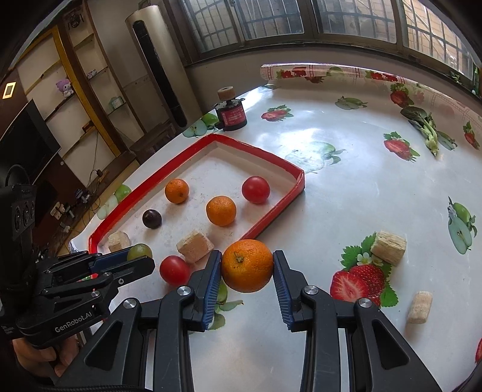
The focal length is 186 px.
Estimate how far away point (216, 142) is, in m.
0.33
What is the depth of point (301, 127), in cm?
31.6
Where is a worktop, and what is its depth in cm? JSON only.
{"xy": [346, 187], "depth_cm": 21.0}
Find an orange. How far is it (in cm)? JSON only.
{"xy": [248, 265], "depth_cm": 10.4}
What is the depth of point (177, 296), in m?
0.07
